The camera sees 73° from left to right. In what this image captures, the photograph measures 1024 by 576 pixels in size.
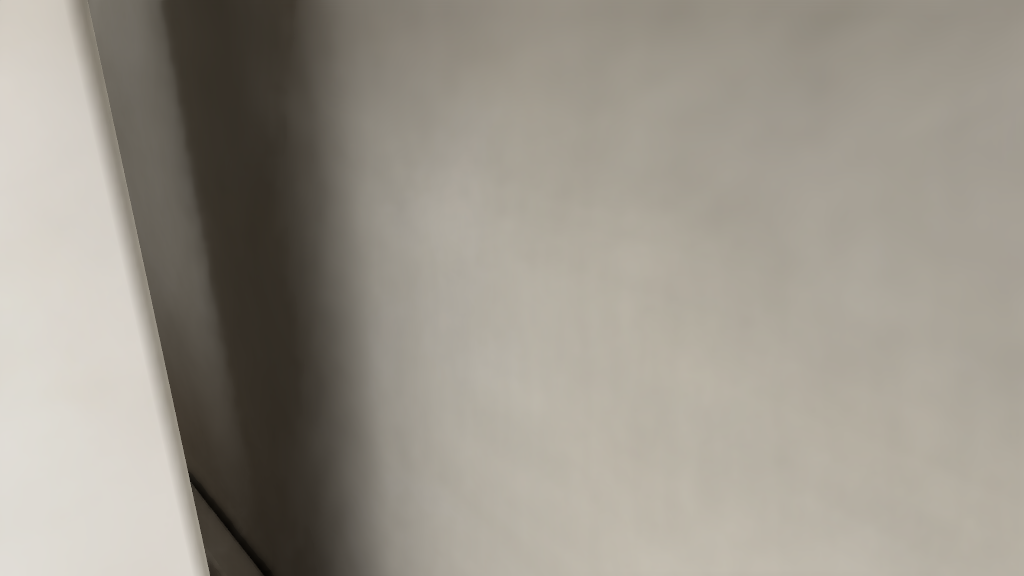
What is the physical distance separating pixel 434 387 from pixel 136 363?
36.8 cm

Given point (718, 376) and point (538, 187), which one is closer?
point (718, 376)

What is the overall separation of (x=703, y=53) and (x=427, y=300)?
455 millimetres

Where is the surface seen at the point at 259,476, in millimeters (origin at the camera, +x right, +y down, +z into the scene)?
(-551, 411, 1519)

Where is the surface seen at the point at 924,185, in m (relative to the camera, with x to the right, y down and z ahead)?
(0.240, -0.060, 0.405)

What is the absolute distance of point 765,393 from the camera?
52.1 cm

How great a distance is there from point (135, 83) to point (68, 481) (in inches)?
44.44

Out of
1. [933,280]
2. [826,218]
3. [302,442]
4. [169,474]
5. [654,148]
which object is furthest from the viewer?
[302,442]

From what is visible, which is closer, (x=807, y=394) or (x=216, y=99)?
(x=807, y=394)

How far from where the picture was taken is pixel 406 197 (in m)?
0.81

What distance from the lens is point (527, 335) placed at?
711 millimetres

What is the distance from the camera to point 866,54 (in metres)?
0.41

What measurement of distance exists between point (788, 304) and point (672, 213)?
4.38 inches

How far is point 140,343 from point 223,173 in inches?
27.71

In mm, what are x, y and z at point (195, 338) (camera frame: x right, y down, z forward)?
(-730, 117, 1607)

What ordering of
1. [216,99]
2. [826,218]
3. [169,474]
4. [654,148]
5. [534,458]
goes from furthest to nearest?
[216,99]
[534,458]
[169,474]
[654,148]
[826,218]

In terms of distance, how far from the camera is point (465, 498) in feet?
2.92

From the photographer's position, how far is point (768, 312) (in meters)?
0.50

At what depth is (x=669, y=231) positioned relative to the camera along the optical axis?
54.7 cm

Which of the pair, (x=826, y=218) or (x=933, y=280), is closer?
(x=933, y=280)

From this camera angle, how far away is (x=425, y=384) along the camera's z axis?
0.89 m

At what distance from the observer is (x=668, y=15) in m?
0.50

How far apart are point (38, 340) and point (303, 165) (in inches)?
19.81
